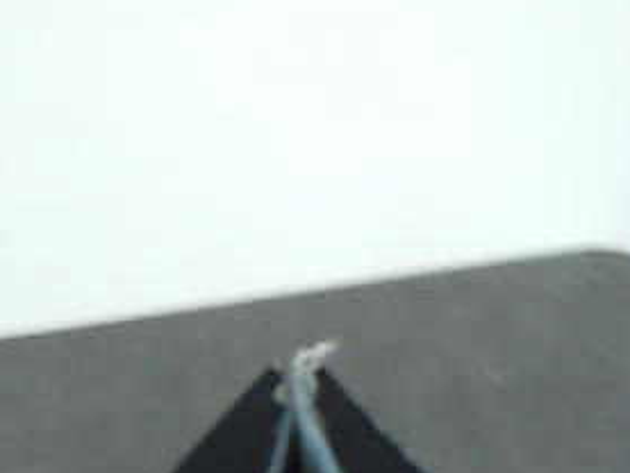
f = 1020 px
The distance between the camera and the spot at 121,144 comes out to 32 inches.
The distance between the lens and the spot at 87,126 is 32 inches.
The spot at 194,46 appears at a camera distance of 31 inches.
